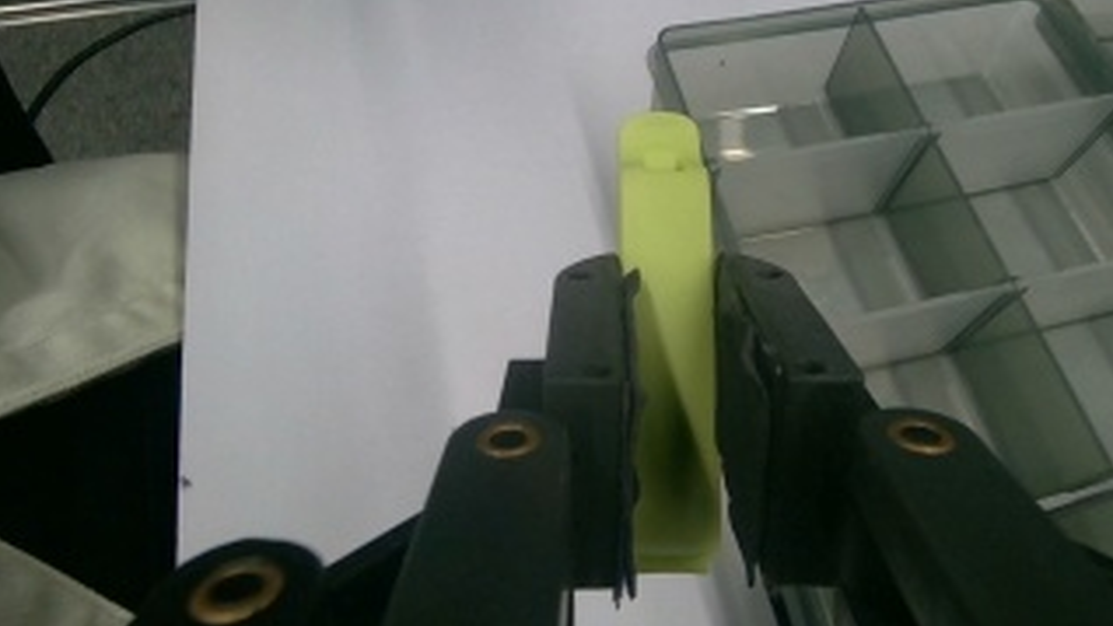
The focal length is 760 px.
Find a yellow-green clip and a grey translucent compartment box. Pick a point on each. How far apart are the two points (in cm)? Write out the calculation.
Yellow-green clip: at (666, 358), depth ~ 9.0 cm
Grey translucent compartment box: at (1016, 201), depth ~ 24.4 cm
Difference in the image plane ~ 13.0 cm
Depth difference = 24.4 - 9.0 = 15.4 cm
Distance = sqrt(difference in the image plane**2 + depth difference**2) = sqrt(13.0**2 + 15.4**2) = 20.2 cm
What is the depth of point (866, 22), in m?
0.22
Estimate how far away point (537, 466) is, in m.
0.06
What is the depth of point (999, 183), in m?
0.24
